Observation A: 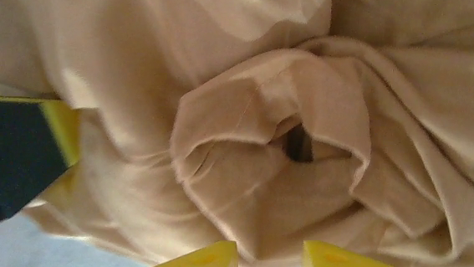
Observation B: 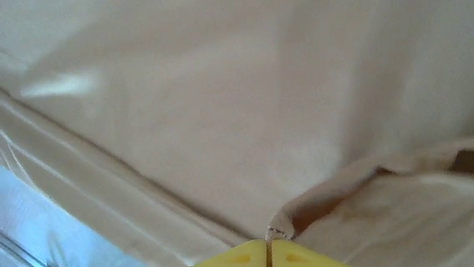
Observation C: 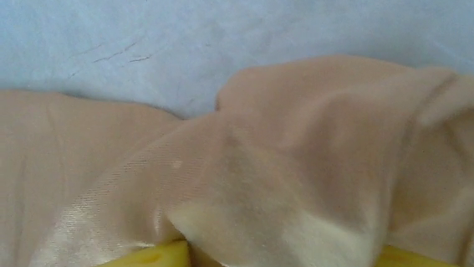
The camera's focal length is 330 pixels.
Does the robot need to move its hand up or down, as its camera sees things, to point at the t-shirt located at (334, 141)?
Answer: Up.
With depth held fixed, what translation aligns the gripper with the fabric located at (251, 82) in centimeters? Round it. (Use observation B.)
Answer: Left 1 cm / up 3 cm.
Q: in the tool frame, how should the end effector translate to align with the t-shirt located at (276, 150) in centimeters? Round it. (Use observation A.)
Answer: Right 0 cm / up 1 cm.
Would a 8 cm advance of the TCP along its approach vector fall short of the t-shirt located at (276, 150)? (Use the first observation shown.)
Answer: No.
